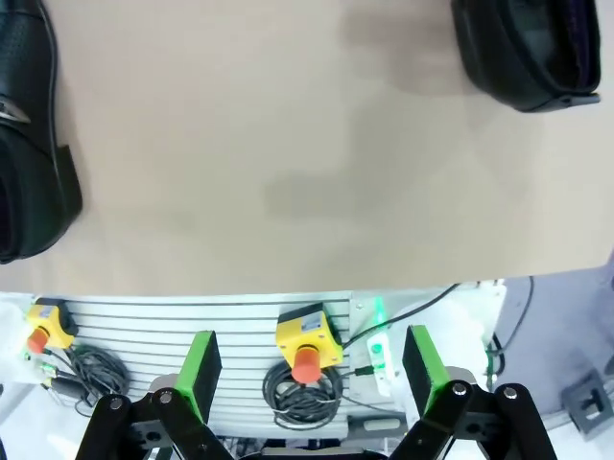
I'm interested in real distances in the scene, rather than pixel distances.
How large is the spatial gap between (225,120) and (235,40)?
2.33 inches

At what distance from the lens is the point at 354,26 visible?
8.05 inches

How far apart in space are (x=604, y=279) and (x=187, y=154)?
204.0 centimetres

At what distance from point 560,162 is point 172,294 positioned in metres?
0.384

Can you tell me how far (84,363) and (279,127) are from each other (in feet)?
2.130

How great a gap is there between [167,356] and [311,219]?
0.451 meters

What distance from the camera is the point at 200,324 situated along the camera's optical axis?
52.4cm

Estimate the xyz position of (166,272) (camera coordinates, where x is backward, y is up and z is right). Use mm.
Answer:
(-311, -33, -133)

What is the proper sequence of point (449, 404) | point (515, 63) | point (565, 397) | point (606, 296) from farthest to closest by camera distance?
point (565, 397) > point (606, 296) > point (515, 63) > point (449, 404)

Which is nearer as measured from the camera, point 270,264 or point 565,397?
point 270,264

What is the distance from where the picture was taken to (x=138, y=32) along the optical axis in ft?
0.671

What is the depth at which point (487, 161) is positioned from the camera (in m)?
0.248

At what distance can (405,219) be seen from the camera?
0.908 ft

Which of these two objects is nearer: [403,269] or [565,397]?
[403,269]

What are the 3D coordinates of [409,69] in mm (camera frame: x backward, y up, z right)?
(-218, 118, 71)

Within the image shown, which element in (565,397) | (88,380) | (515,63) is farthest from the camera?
(565,397)

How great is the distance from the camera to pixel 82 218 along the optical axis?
28.3 centimetres

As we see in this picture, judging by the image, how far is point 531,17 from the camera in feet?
0.469

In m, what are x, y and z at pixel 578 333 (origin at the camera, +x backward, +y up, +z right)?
(-1.562, -0.566, 1.602)

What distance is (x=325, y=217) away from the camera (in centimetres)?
27.8

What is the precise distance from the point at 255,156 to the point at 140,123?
9.6 cm

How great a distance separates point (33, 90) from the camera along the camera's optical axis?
0.196 meters

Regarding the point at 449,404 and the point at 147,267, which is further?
the point at 147,267
